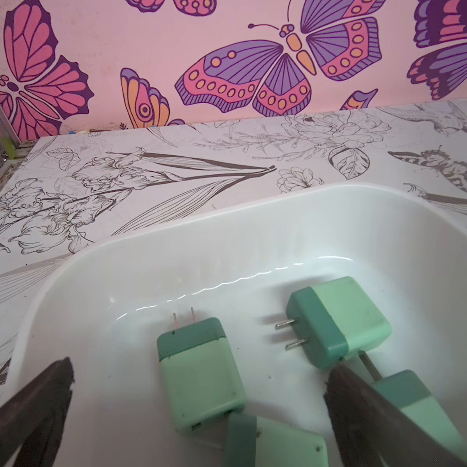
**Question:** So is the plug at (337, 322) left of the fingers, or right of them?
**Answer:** Right, no doubt.

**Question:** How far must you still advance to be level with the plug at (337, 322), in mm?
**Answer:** About 53 mm along the axis.

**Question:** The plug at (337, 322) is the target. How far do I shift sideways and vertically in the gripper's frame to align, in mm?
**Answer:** Go 82 mm right and 29 mm down.

